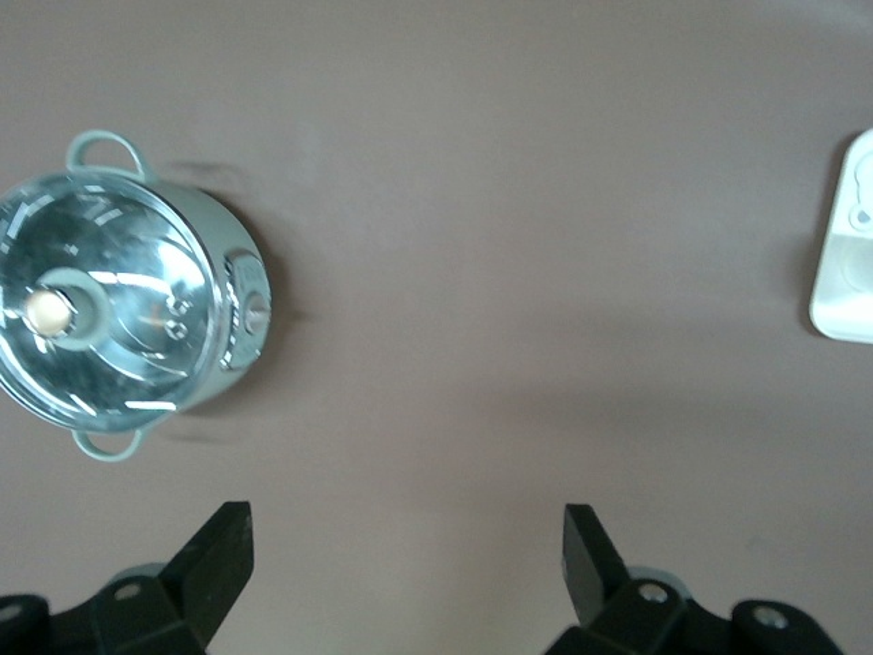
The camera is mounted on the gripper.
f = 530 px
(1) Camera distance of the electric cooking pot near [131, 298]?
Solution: It's roughly 535 millimeters from the lens.
